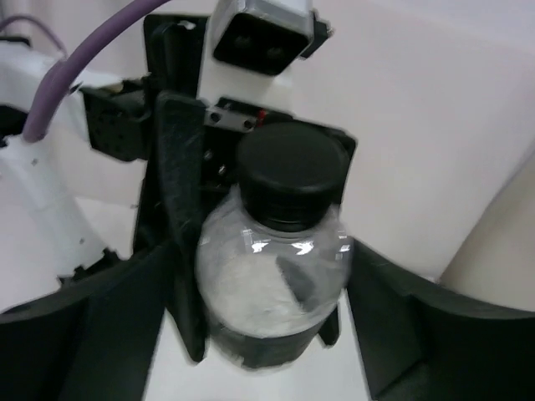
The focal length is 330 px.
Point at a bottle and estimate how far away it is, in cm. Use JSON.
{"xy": [276, 246], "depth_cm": 10.3}
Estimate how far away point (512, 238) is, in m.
0.736
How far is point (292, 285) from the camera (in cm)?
10.9
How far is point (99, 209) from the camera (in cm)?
77.1
